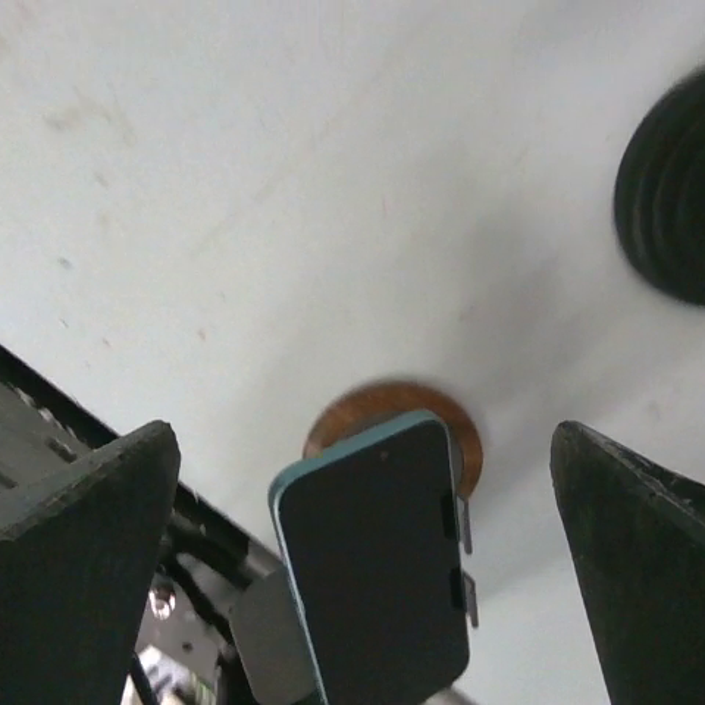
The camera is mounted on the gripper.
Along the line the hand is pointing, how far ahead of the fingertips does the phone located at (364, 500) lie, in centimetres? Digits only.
2.3
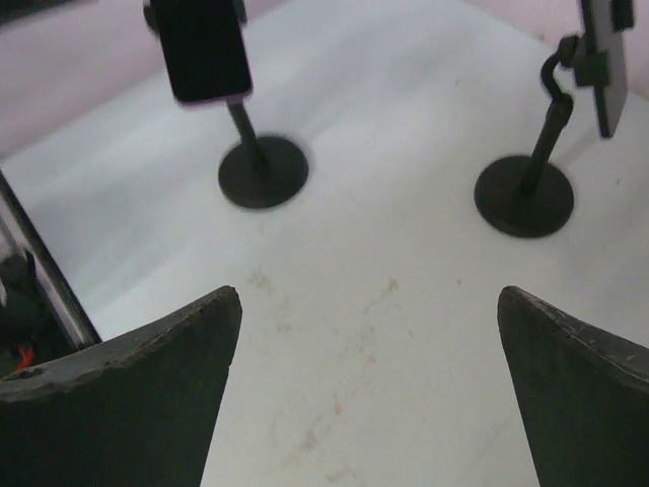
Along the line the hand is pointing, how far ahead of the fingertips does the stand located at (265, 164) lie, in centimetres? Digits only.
33.4
